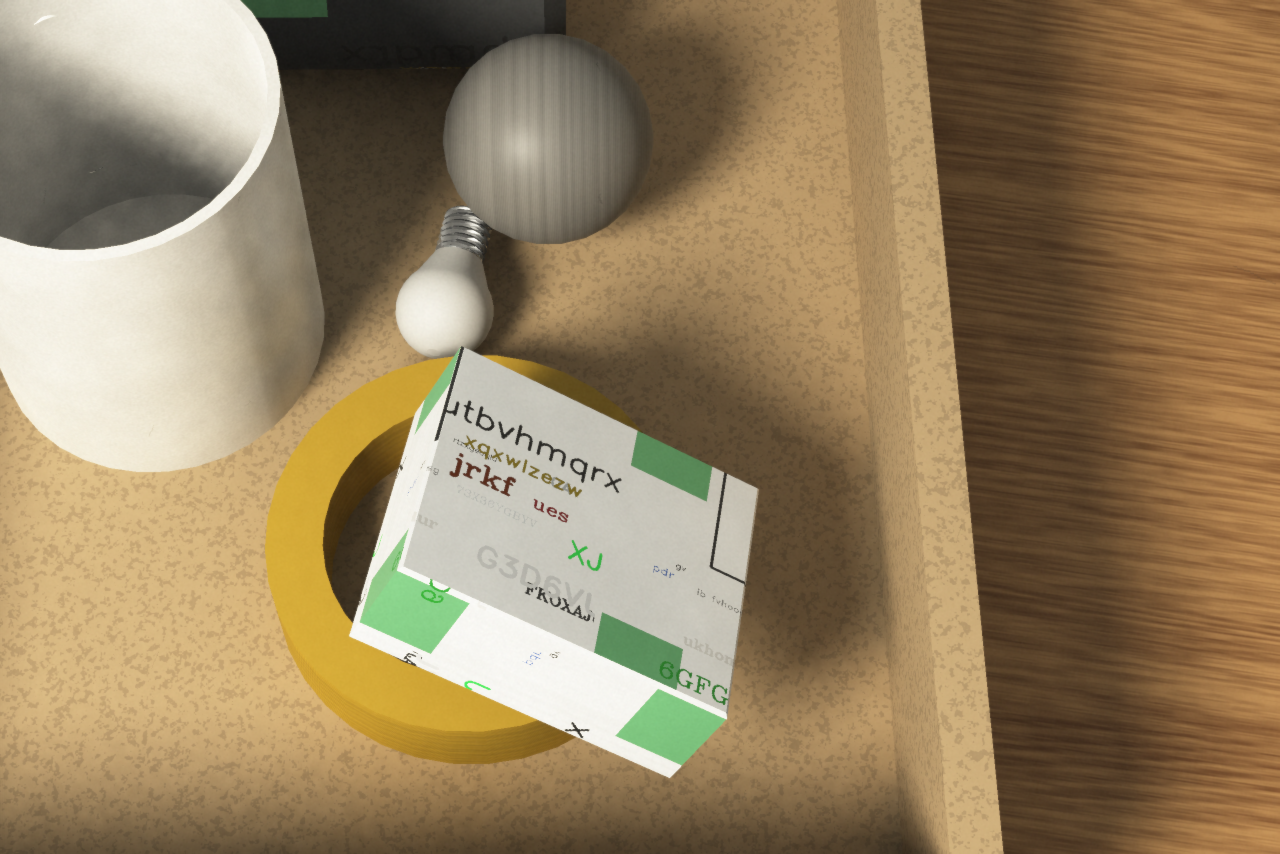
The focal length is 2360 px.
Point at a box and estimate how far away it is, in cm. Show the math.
Location: (562, 565)
Endpoints: (394, 486), (737, 637)
Size in the image = sqrt((737 - 394)^2 + (637 - 486)^2) = 375 px
Real size: about 8.8 cm
Depth = focal length * real size / size in the image = 2360 * 8.8 / 375 = 55.4 cm
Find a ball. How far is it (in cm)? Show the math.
Location: (548, 139)
Endpoints: (443, 139), (653, 139)
Size in the image = 653 - 443 = 210 px
Real size: about 5.6 cm
Depth = focal length * real size / size in the image = 2360 * 5.6 / 210 = 62.9 cm
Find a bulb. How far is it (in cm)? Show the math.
Location: (449, 291)
Endpoints: (421, 266), (493, 309)
Size in the image = sqrt((493 - 421)^2 + (309 - 266)^2) = 84 px
Real size: about 2.3 cm
Depth = focal length * real size / size in the image = 2360 * 2.3 / 84 = 64.6 cm
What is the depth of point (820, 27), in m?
0.704
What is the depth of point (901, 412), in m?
0.580
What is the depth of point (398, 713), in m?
0.576
